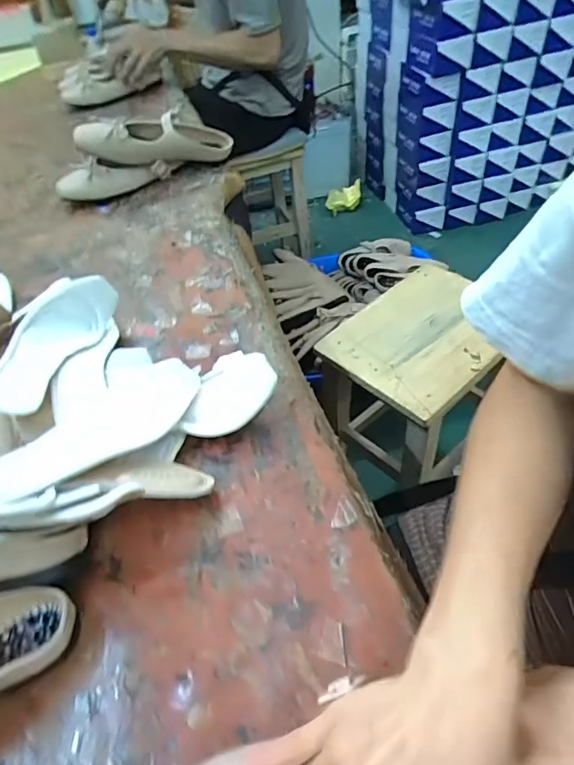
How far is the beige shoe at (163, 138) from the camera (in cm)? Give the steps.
Edge pixels: (73, 142), (230, 137)
Real span across the view ~ 26.3 cm
Span in the image = sqrt((230 - 73)**2 + (142 - 137)**2) = 157 px
Focal length ~ 480 px
Distance = focal length * real span / span in the image = 480 * 26.3 / 157 = 80.4 cm
